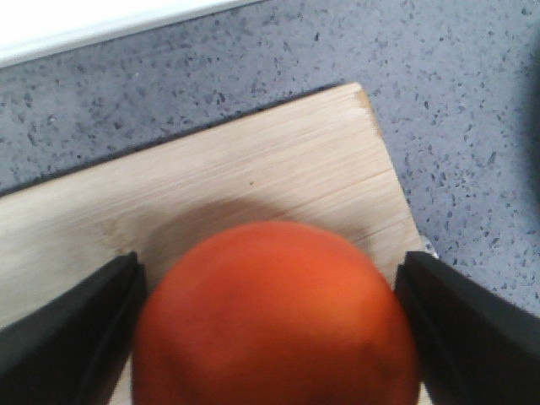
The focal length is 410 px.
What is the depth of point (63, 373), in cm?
7.3
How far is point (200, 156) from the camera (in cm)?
13.5
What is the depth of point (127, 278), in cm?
10.1
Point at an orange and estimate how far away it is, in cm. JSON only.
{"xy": [274, 314], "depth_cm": 8.3}
